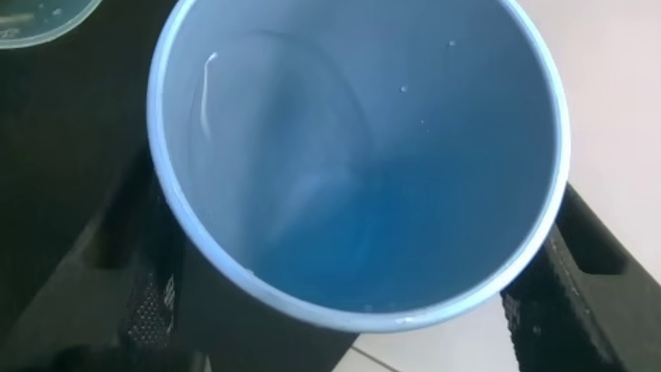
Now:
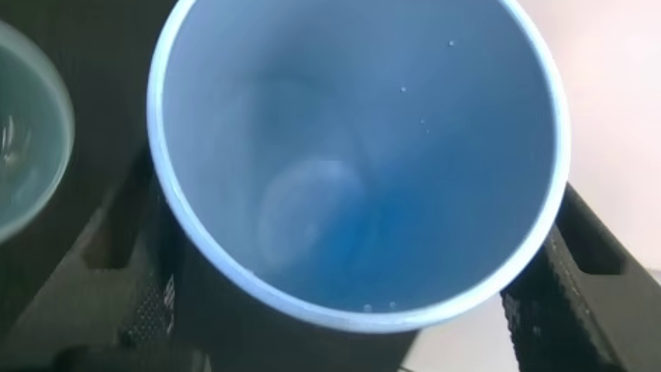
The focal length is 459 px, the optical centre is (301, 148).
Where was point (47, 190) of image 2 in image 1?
[74, 11]
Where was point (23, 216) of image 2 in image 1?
[44, 30]
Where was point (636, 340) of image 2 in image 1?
on the gripper
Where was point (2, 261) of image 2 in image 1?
out of view
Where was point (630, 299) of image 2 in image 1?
on the gripper
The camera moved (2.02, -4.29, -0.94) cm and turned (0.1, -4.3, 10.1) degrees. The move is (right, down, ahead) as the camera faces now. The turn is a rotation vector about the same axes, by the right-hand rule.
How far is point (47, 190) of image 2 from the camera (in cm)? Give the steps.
Same point in image 1: (74, 11)
Lens distortion: small
Corrected for the turn = (74, 11) rotated by (-0.1, 4.3, -10.1) degrees = (96, 54)
Shift in y = 54 − 190 = -136 px
Pixels from centre = 54 − 148 = -94 px
Depth = (focal length × move down − pixels from centre × move ahead) ÷ shift = (459 × (-4.29) − (-94) × (-0.94)) ÷ (-136) = (-1969.11 − 88.36) ÷ (-136) = -2057.47 ÷ (-136) = 15.1 cm
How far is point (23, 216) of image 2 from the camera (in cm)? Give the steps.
Same point in image 1: (44, 30)
Lens distortion: small
Corrected for the turn = (44, 30) rotated by (-0.1, 4.3, -10.1) degrees = (72, 78)
Shift in y = 78 − 216 = -138 px
Pixels from centre = 78 − 148 = -70 px
Depth = (focal length × move down − pixels from centre × move ahead) ÷ shift = (459 × (-4.29) − (-70) × (-0.94)) ÷ (-138) = (-1969.11 − 65.8) ÷ (-138) = -2034.91 ÷ (-138) = 14.7 cm
